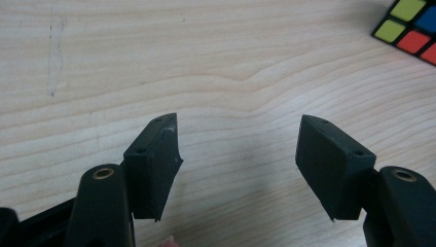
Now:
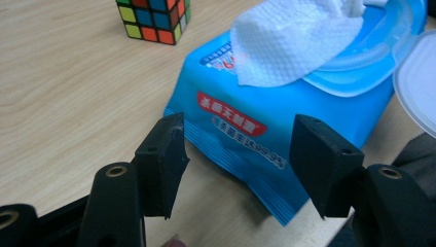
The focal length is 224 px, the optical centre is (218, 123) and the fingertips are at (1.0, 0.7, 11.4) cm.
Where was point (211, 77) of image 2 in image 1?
out of view
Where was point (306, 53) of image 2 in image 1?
out of view
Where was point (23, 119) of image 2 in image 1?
[254, 105]
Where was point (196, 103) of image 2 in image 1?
out of view
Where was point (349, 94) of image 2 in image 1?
out of view
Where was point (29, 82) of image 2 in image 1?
[257, 57]
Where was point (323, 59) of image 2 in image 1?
out of view
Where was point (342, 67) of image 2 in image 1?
out of view
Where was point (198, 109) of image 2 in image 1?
out of view
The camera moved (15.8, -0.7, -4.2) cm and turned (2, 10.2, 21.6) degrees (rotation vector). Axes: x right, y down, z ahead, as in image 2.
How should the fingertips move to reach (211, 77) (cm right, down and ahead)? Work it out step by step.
Match in image 1: out of view, so can't triangulate
Estimated depth: about 13.6 cm
Right of the camera = (x - centre x) * depth / focal length = (211 - 218) * 13.6 / 224 = -0.4 cm
Down from the camera = (y - centre y) * depth / focal length = (77 - 123) * 13.6 / 224 = -2.8 cm
Offset = (right, down, depth) - fingertips = (-0.4, -2.8, 13.6) - (1.0, 0.7, 11.4) = (-1.4, -3.5, 2.2) cm
Between the fingers? no
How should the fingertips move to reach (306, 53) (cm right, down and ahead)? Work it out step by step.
Match in image 1: out of view, so can't triangulate
Estimated depth: about 13.4 cm
Right of the camera: about 5.4 cm
Down from the camera: about -4.3 cm
Offset = (right, down, depth) - fingertips = (5.4, -4.3, 13.4) - (1.0, 0.7, 11.4) = (4.4, -5.0, 2.0) cm
Between the fingers? no
